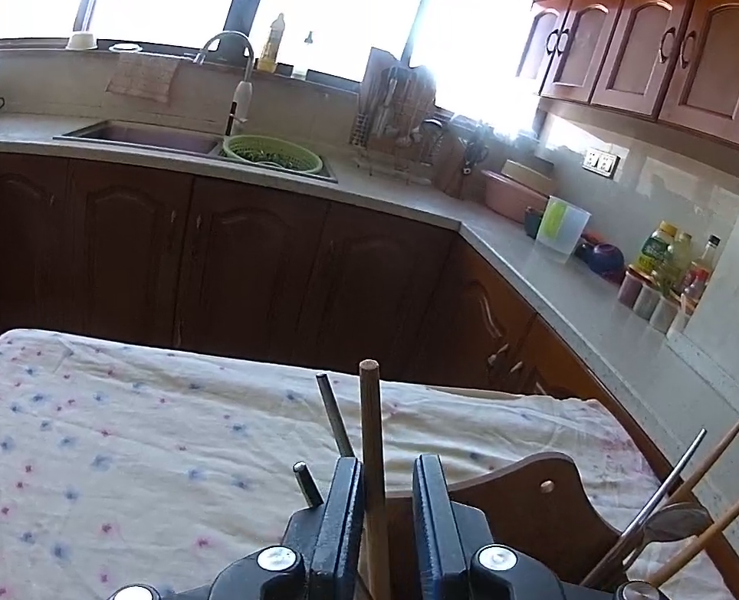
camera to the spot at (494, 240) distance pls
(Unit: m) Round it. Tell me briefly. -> 1.2 m from the camera.
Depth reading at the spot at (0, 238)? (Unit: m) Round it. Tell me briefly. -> Depth: 1.0 m.
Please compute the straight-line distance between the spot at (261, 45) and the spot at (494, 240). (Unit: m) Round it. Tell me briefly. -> Estimated: 1.1 m.
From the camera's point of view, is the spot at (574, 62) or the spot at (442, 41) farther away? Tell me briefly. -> the spot at (442, 41)
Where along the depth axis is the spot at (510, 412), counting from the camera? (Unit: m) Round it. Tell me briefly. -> 0.5 m from the camera.
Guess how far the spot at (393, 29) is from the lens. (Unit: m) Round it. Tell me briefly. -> 1.7 m, roughly.
